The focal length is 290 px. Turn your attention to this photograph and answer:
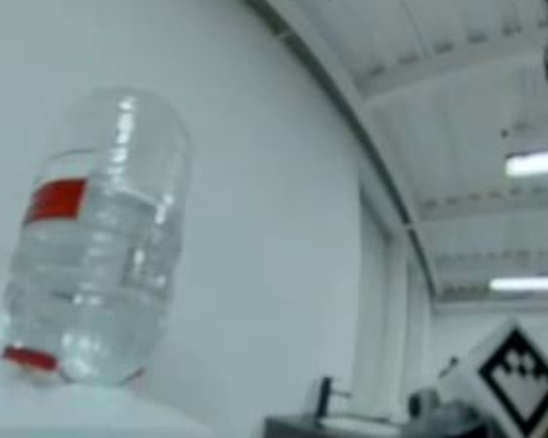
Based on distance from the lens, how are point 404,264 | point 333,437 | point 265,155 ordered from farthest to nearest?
point 404,264, point 265,155, point 333,437

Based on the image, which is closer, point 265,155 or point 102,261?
point 102,261

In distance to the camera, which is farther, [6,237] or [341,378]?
[341,378]

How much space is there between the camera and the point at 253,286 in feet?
3.324

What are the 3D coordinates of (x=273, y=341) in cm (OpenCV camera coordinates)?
(1.5, 43.9, 104.9)

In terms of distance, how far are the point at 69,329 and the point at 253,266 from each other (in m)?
0.808

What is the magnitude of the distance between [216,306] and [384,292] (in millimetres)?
2897

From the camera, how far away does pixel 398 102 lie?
8.216 ft

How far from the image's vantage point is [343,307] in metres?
1.674

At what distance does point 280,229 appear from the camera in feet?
4.089

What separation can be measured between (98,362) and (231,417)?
697mm

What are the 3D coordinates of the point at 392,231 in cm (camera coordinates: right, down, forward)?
(139.9, 10.7, 372.1)

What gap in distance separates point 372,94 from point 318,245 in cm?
132.3

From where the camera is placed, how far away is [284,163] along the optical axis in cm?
141.2

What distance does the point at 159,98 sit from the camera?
451 millimetres

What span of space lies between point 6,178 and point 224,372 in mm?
778

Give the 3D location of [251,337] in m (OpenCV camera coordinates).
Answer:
(-0.059, 0.389, 0.947)

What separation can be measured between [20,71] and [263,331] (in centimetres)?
105.2

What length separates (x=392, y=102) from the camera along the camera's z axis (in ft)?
8.230

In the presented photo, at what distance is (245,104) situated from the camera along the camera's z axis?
1268 millimetres

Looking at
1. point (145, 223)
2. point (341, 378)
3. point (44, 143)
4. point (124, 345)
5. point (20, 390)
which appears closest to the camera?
point (20, 390)

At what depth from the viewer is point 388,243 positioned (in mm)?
3728
